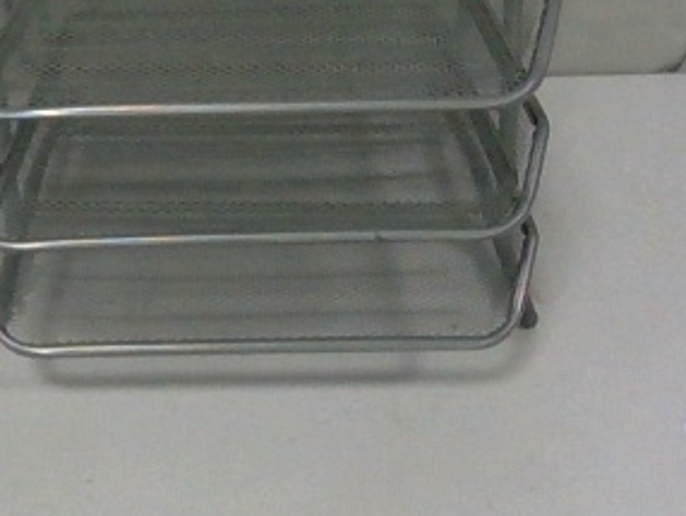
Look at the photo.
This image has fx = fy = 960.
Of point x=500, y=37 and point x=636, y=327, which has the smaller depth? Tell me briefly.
Point x=500, y=37 is closer to the camera.
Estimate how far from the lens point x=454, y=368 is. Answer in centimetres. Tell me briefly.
Somewhere near 49 centimeters.
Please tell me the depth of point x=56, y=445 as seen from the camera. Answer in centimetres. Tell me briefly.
43 centimeters, roughly.
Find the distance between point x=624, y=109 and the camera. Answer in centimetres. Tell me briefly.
Roughly 72 centimeters from the viewpoint.
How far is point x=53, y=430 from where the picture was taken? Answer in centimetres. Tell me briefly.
About 44 centimeters from the camera.
